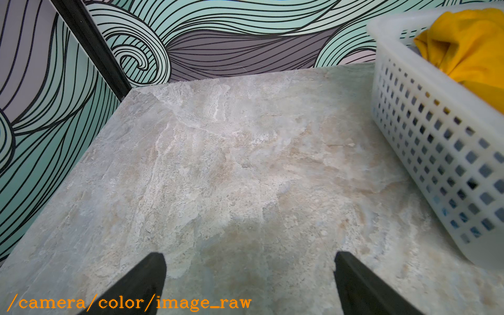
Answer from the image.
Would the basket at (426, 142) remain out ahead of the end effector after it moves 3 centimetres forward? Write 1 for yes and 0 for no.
1
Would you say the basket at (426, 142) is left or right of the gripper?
right
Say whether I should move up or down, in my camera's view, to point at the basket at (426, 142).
up
